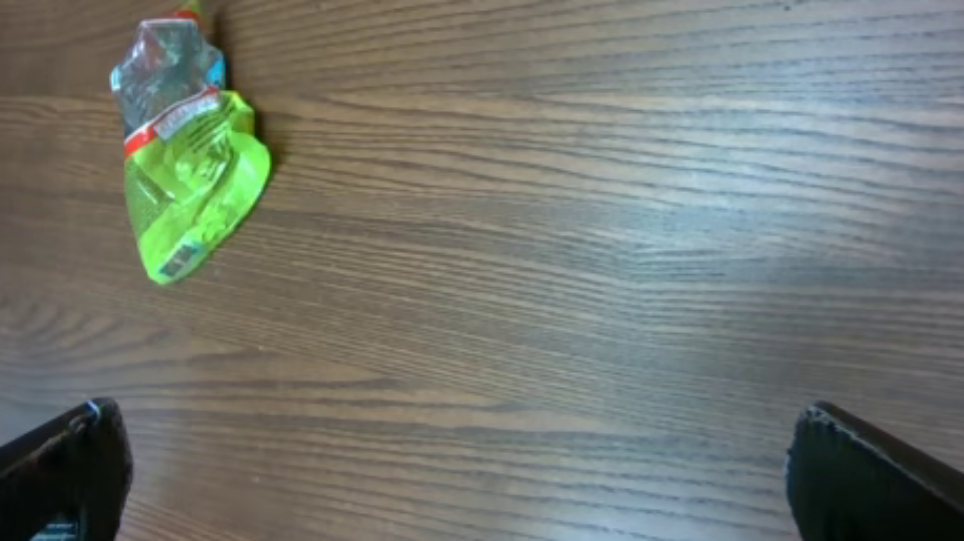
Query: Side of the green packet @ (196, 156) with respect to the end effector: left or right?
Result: Left!
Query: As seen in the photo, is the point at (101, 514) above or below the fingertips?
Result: Below.
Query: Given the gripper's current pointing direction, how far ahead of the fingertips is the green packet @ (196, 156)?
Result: Approximately 30.6 cm.
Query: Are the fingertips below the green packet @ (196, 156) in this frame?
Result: Yes.
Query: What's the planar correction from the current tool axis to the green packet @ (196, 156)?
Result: 15.7 cm left and 8.3 cm down.
